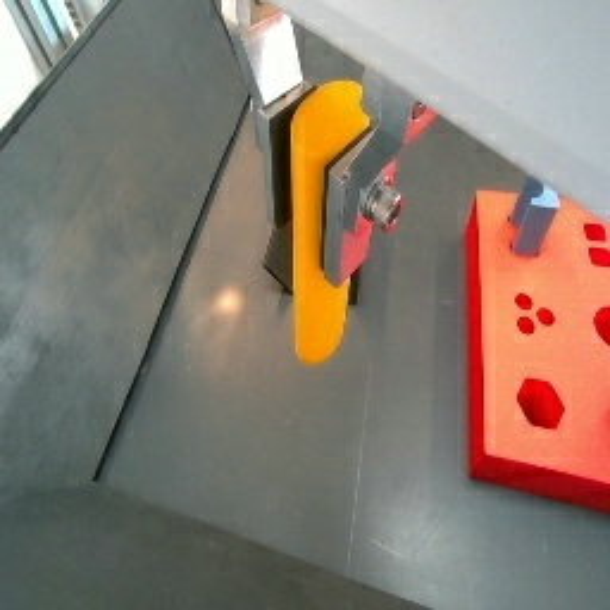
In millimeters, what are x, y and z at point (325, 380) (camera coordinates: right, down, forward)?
(28, 59, 389)

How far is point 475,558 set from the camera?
0.998ft

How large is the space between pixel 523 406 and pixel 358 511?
16.6cm

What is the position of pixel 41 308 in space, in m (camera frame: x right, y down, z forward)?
(-0.251, 0.003, 0.361)

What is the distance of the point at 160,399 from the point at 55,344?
10.8 cm

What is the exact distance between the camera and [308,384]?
389 mm

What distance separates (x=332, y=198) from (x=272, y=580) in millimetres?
251

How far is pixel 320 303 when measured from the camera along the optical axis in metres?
0.173

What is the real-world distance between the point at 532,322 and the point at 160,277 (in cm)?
39.9

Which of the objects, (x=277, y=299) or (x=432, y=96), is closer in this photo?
(x=432, y=96)

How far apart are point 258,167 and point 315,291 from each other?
0.414 m

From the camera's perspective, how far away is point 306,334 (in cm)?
18.8

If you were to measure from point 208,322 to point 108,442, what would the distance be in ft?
0.457

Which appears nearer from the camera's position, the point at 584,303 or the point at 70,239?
the point at 584,303

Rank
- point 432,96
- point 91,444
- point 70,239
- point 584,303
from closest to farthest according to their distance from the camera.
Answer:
1. point 432,96
2. point 584,303
3. point 91,444
4. point 70,239

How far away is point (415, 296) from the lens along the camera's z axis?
0.422 meters

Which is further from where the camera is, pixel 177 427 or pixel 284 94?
pixel 177 427

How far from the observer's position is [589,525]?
306mm

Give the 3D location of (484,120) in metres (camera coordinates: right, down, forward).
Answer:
(0.032, -0.024, 0.064)

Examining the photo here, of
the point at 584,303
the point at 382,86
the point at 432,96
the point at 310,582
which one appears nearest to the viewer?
the point at 432,96

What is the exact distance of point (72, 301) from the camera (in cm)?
38.1

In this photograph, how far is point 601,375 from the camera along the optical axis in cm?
30.8

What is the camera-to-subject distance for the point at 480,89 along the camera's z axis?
6.2 cm
